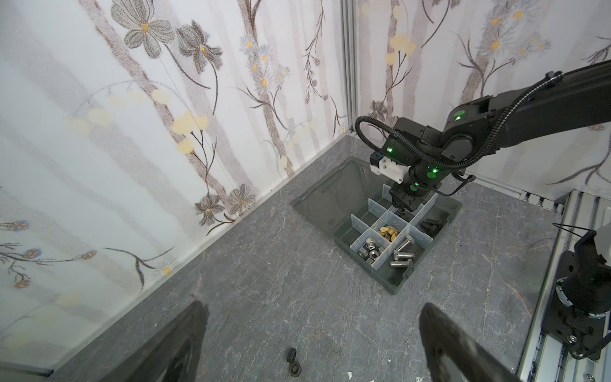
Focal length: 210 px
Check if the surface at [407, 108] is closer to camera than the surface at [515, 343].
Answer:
No.
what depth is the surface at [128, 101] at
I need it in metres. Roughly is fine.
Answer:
Maybe 0.44 m.
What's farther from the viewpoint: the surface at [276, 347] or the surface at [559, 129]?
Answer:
Looks like the surface at [276, 347].
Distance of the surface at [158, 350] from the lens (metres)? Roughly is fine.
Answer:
Around 0.07 m.
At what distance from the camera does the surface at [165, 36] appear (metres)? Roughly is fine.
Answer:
Looks like 0.44 m.
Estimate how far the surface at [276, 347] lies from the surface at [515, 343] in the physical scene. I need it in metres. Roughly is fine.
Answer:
About 0.45 m.
